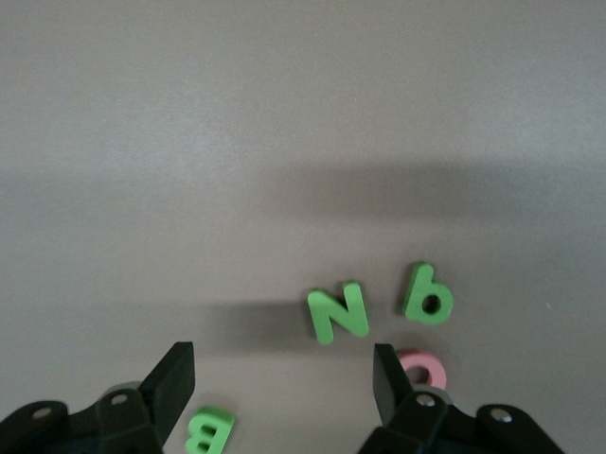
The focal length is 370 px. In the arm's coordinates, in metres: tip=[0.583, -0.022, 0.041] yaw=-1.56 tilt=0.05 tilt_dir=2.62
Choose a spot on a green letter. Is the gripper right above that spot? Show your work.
Green letter: at (325, 307)
Spot straight below the gripper: (290, 325)
Error right in the picture: about 0.020 m
Error up in the picture: about 0.013 m
Picture right, in the arm's axes = (cos(yaw), sin(yaw)) = (cos(-1.56), sin(-1.56)) = (0.011, -1.000)
Picture up, in the arm's axes = (-sin(yaw), cos(yaw)) = (1.000, 0.011)
Move = error right * picture right + error up * picture up = 0.020 * (0.011, -1.000) + 0.013 * (1.000, 0.011) = (0.013, -0.020) m
New position = tip + move = (0.583, -0.022) + (0.013, -0.020) = (0.596, -0.042) m
Distance to move = sqrt(0.013^2 + (-0.020)^2) = 0.024 m
Lined up (within 0.02 m)? 0.024 >= 0.02, so no
